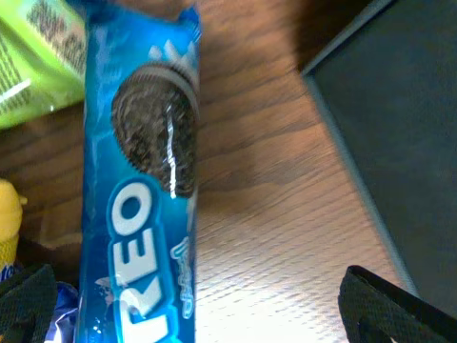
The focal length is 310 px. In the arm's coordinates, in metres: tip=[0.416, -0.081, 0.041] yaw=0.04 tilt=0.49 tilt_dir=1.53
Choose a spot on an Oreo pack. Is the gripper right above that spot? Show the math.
Oreo pack: at (137, 298)
Spot straight below the gripper: (191, 268)
Gap right in the picture: about -0.018 m
Gap up in the picture: about -0.008 m
Picture right, in the arm's axes = (cos(yaw), sin(yaw)) = (cos(0.04), sin(0.04)) = (0.999, 0.040)
Picture up, in the arm's axes = (-sin(yaw), cos(yaw)) = (-0.040, 0.999)
Move = gap right * picture right + gap up * picture up = -0.018 * (0.999, 0.040) + (-0.008) * (-0.040, 0.999) = (-0.018, -0.009) m
New position = tip + move = (0.416, -0.081) + (-0.018, -0.009) = (0.398, -0.090) m
Distance to move = sqrt((-0.018)^2 + (-0.009)^2) = 0.02012 m
Lined up (within 0.02 m)? 0.02012 >= 0.02, so no
